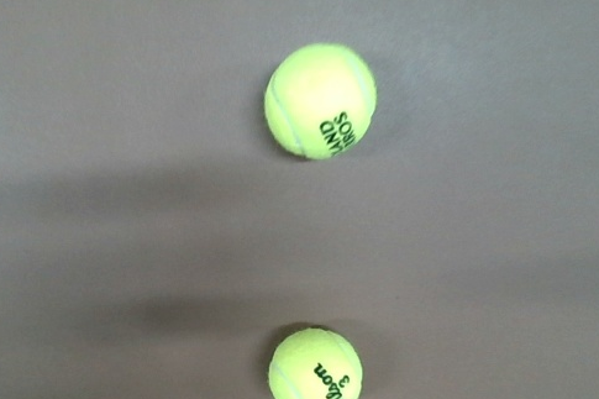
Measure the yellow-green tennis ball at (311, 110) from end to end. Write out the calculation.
Real size ≈ 6.9 cm
Edges: (279, 143), (362, 59)
Apparent size = √((362 − 279)² + (143 − 59)²) = 118 px
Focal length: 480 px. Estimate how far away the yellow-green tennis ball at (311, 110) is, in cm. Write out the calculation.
Distance from the camera = focal length × real size / apparent size = 480 × 6.9 / 118 = 28.1 cm
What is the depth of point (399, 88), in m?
0.324
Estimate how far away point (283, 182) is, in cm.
34.4
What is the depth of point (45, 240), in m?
0.359
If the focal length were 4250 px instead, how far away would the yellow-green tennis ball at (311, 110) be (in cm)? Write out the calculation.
Distance from the camera = focal length × real size / apparent size = 4250 × 6.9 / 118 = 248.5 cm
